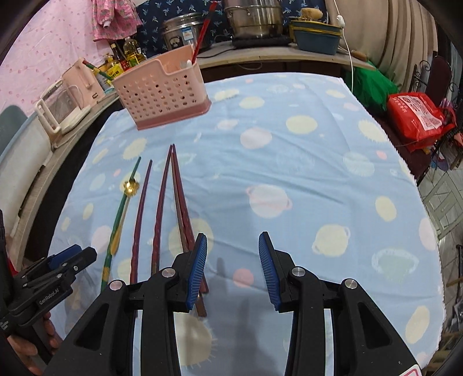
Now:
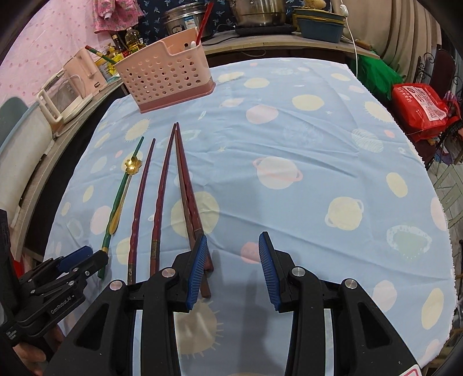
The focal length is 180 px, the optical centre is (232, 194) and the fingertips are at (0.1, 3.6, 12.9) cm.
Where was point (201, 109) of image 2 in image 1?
[197, 131]
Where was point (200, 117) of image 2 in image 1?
[196, 140]
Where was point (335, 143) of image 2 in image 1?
[326, 169]
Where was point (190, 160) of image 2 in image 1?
[186, 186]
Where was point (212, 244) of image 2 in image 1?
[207, 269]
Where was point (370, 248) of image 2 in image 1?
[354, 272]
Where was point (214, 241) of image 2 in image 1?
[209, 266]
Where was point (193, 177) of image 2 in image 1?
[189, 203]
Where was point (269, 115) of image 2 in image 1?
[263, 140]
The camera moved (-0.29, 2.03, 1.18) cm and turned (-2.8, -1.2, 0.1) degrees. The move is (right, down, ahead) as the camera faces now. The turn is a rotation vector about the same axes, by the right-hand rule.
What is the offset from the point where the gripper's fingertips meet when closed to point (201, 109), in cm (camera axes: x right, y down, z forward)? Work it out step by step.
Same point in image 1: (197, 131)
Lens distortion: too large to triangulate
Depth by eye ≈ 28.4 cm
Right of the camera ≈ -5.4 cm
Down from the camera ≈ -14.7 cm
Offset = (right, down, depth) − fingertips = (-5.4, -14.7, 28.4) − (0.1, 3.6, 12.9) = (-5.5, -18.3, 15.5) cm
Between the fingers? no
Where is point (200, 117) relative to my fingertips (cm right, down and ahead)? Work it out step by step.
Same point in image 1: (196, 140)
Lens distortion: too large to triangulate
Depth by eye ≈ 26.9 cm
Right of the camera ≈ -5.2 cm
Down from the camera ≈ -12.4 cm
Offset = (right, down, depth) − fingertips = (-5.2, -12.4, 26.9) − (0.1, 3.6, 12.9) = (-5.3, -16.0, 14.0) cm
Between the fingers? no
